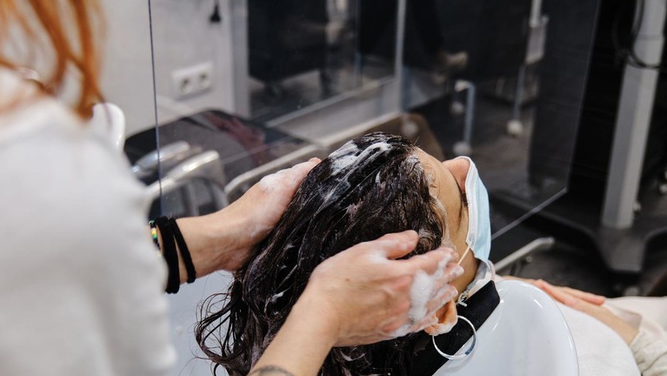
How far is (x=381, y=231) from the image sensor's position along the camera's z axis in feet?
3.23

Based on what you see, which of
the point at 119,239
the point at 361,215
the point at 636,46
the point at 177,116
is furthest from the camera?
the point at 636,46

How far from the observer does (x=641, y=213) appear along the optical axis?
107 inches

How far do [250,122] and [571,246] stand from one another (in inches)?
46.9

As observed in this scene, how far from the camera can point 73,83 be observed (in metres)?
0.69

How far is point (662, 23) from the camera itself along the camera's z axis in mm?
2249

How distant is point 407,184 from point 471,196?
0.47 ft

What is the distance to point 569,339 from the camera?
1.03 meters

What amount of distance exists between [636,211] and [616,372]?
161cm

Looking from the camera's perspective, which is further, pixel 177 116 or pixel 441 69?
pixel 441 69

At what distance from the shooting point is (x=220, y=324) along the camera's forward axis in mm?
1091

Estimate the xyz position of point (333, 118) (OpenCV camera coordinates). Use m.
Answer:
(0.00, -0.21, 2.38)

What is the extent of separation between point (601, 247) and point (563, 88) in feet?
1.69

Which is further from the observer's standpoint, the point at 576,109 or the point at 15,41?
the point at 576,109

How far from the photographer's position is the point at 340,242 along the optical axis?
0.98 m

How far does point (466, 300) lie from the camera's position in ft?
3.66

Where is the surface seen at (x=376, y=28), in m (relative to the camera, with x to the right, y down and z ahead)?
(0.15, -0.54, 2.62)

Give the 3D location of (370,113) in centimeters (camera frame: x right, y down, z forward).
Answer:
(13, -26, 265)

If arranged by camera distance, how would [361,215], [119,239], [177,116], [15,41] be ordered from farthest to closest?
1. [177,116]
2. [361,215]
3. [15,41]
4. [119,239]

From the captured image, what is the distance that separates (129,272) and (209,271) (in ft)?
1.84

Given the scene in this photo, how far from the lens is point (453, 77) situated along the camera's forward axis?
2.61m

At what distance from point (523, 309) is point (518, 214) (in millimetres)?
1314
